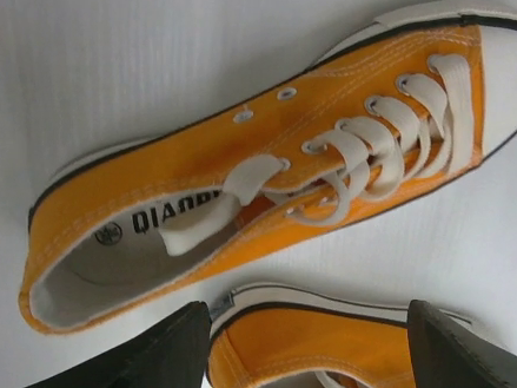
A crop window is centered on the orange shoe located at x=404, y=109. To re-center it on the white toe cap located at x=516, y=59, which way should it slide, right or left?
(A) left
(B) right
B
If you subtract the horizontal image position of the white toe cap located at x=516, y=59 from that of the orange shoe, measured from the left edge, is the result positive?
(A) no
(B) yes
A
